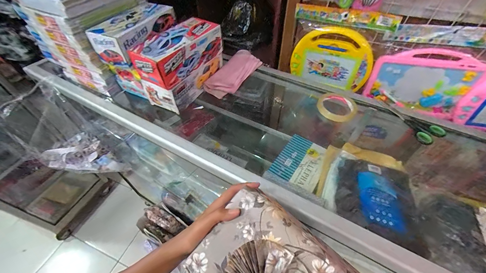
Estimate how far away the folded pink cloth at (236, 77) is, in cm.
60.8
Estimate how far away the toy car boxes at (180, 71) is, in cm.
52.1
